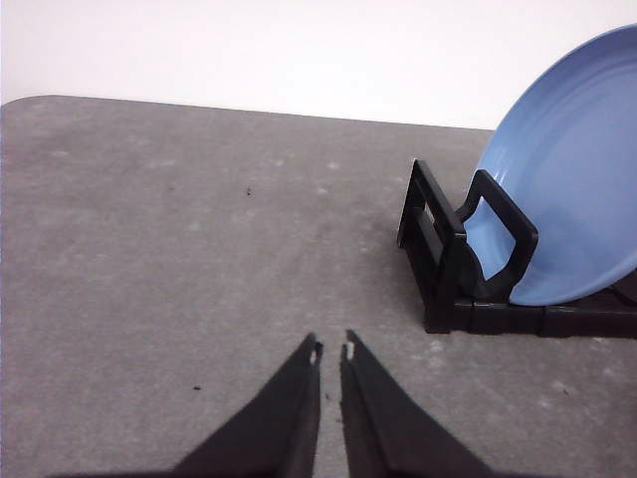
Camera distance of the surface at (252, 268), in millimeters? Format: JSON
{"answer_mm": 355}
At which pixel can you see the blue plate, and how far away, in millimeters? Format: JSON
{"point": [571, 208], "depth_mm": 329}
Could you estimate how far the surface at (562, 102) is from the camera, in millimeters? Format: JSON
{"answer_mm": 366}
